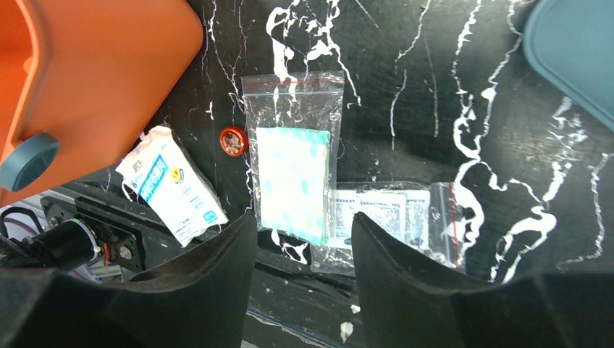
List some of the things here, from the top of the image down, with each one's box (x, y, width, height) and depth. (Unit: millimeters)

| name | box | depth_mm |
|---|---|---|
| orange plastic bin | [0, 0, 203, 206] | 185 |
| blue plastic tray | [523, 0, 91, 131] | 162 |
| clear plastic zip bag | [242, 71, 103, 174] | 246 |
| red button | [219, 125, 29, 32] | 269 |
| white paper packet | [116, 126, 112, 121] | 304 |
| clear plastic zip bag | [311, 181, 154, 95] | 232 |
| white paper packet | [327, 189, 103, 60] | 234 |

